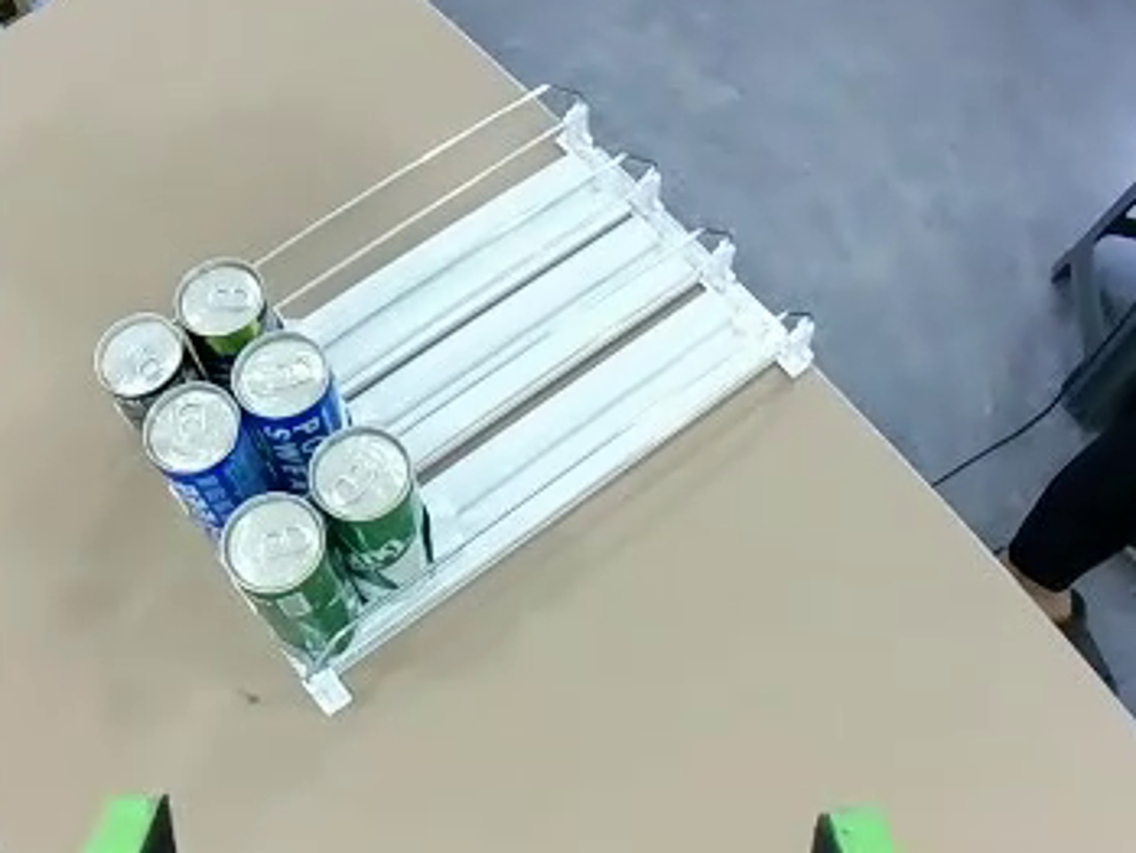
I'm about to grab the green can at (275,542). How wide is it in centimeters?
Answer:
About 4.4 cm, judging by the image.
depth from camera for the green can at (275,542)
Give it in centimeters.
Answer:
I'd say 56.0 cm.
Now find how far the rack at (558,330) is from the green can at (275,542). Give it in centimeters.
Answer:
About 27.5 cm apart.
